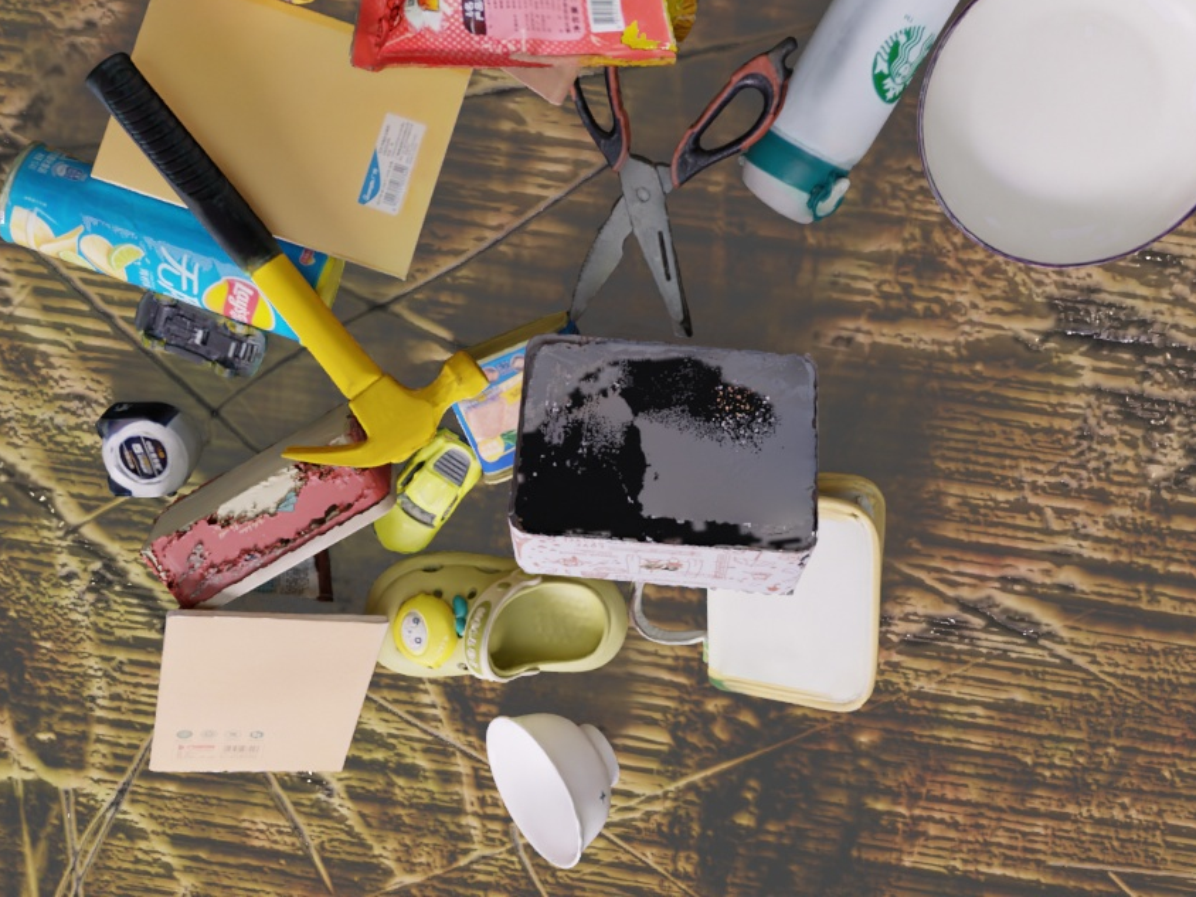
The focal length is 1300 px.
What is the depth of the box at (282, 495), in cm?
88.6
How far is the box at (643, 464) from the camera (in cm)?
81.1
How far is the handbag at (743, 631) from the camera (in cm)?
91.6
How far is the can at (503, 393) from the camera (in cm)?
87.4
